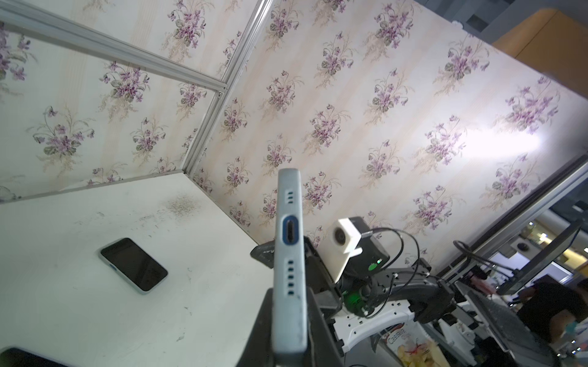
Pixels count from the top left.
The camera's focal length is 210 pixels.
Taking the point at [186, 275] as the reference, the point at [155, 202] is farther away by 12.5 cm.
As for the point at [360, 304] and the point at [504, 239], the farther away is the point at [504, 239].
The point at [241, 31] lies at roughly 75.2 cm from the camera.
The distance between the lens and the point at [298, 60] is 75.9 cm.
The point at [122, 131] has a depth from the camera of 62.9 cm.
